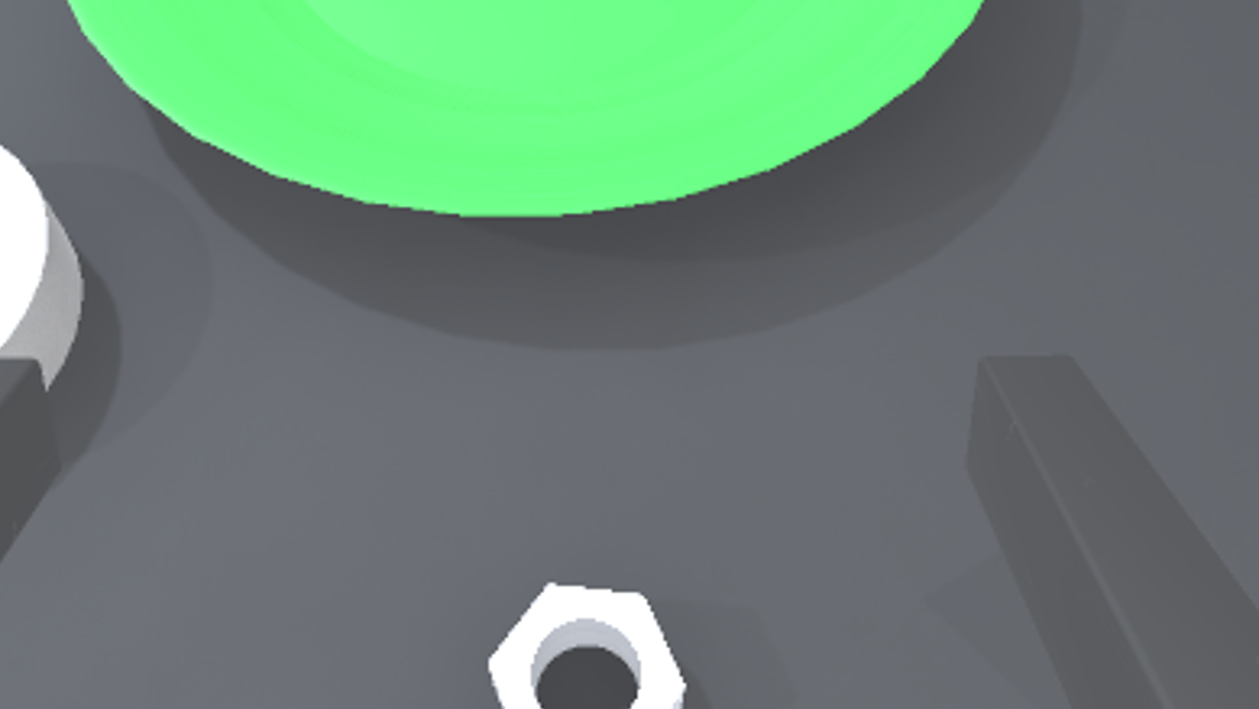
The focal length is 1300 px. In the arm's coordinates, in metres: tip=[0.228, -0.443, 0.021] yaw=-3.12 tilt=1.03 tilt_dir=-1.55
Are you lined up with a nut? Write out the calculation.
Nut: pixel (571, 629)
Going straight down, the gripper lands at: (544, 672)
Gap right in the picture ≈ 0.004 m
Gap up in the picture ≈ 0.004 m
Picture right, in the arm's axes = (cos(yaw), sin(yaw)) = (cos(-3.12), sin(-3.12)) = (-1.000, -0.022)
Picture up, in the arm's axes = (-sin(yaw), cos(yaw)) = (0.022, -1.000)
Move = gap right × picture right + gap up × picture up = 0.004 × (-1.000, -0.022) + 0.004 × (0.022, -1.000) = (-0.004, -0.004) m
Target = tip + move = (0.228, -0.443) + (-0.004, -0.004) = (0.224, -0.447) m
Length of the move = √((-0.004)² + (-0.004)²) = 0.006 m
Lined up (within 0.02 m)? 0.006 < 0.02, so yes
